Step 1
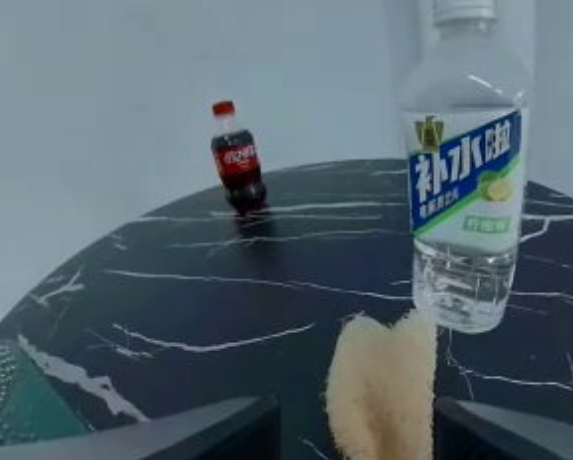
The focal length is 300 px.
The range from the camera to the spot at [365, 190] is 0.442 m.
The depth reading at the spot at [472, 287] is 0.148 m.
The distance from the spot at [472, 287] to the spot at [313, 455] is 0.127 m.
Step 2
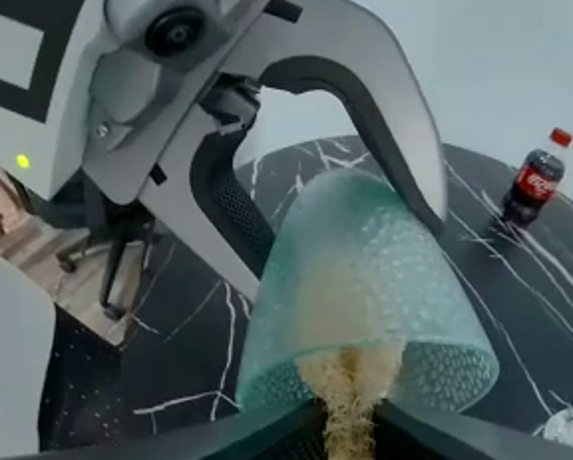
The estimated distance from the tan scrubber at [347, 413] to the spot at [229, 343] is 0.193 m.
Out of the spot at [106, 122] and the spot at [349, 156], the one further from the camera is the spot at [349, 156].
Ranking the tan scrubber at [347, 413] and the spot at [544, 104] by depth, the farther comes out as the spot at [544, 104].
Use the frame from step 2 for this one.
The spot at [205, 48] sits 0.091 m from the camera.
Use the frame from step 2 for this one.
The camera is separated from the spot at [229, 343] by 0.265 m.
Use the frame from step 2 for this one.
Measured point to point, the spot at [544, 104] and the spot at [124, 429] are 0.933 m apart.
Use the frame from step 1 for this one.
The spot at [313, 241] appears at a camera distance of 0.332 m.
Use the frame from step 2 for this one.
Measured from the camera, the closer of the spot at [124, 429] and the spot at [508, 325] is the spot at [124, 429].
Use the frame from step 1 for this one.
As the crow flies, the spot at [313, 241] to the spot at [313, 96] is 0.602 m.
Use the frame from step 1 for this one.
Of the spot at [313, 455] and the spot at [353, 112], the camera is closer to the spot at [313, 455].
